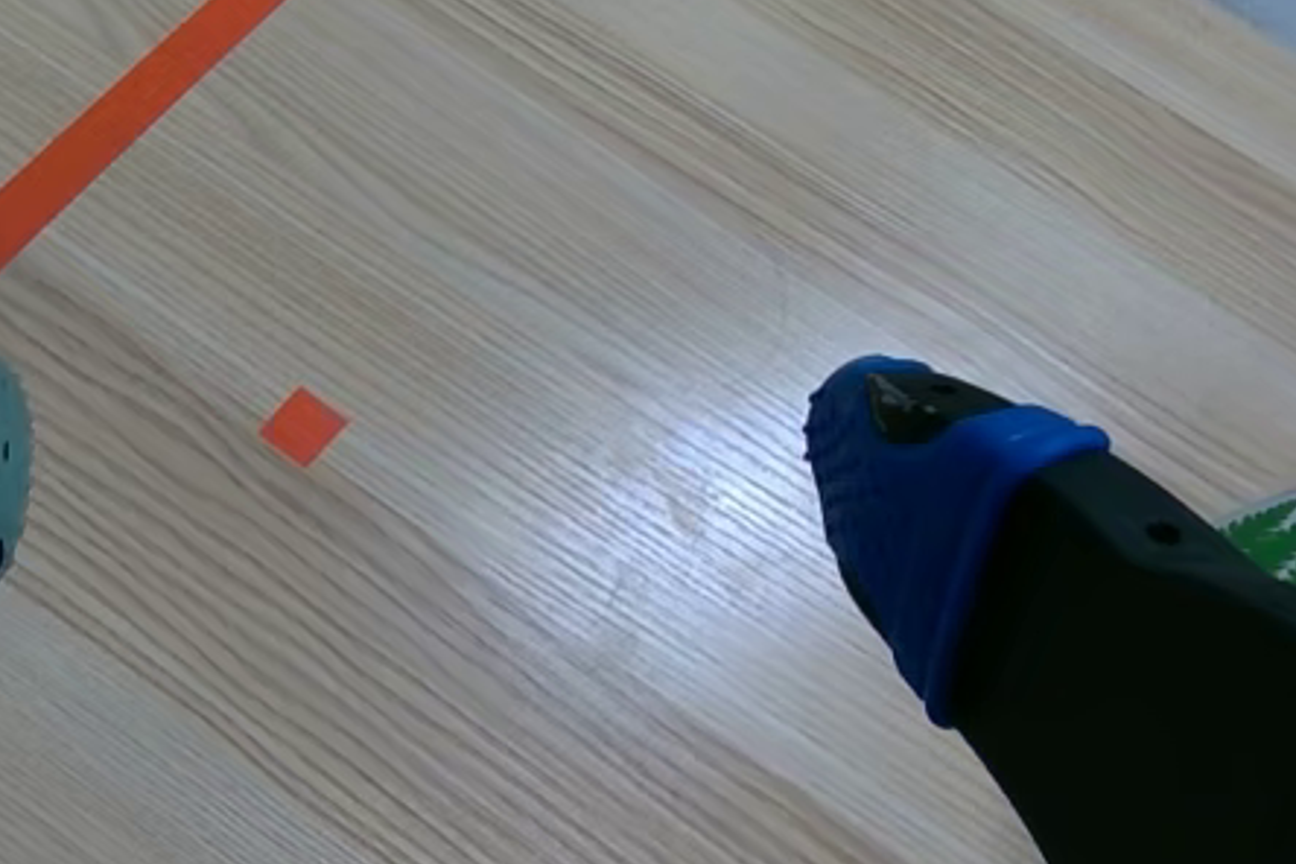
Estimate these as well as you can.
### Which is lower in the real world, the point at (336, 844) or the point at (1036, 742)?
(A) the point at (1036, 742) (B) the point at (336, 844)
B

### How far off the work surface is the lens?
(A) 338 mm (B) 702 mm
A

